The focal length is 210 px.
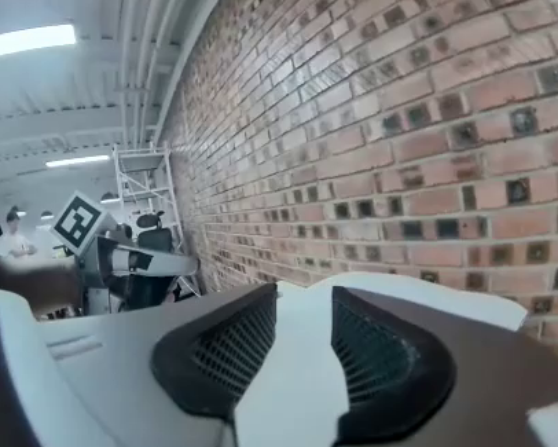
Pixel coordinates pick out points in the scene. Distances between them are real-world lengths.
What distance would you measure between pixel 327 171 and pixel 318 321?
393mm

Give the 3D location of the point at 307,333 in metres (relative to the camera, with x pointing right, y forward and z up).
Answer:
(0.035, 0.274, -0.151)

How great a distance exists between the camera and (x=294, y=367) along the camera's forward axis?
0.718 feet

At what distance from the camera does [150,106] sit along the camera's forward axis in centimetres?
266.6

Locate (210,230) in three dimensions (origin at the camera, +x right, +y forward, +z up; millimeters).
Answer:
(-506, 1547, -58)

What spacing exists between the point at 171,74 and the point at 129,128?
1467 mm

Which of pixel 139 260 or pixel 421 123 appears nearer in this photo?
pixel 139 260

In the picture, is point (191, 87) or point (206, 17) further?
point (191, 87)

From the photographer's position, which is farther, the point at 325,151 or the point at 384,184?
the point at 325,151

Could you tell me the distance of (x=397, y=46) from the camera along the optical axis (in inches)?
11.59

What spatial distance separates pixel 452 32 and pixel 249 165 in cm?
82.3

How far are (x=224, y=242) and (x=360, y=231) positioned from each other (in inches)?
39.90

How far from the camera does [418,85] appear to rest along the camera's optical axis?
0.298m

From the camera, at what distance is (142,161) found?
7.463ft

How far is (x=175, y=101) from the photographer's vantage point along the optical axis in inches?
70.66

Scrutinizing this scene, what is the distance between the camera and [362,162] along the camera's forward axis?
0.458 meters

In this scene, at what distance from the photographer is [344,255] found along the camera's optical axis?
0.588m

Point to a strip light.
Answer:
(15, 44)
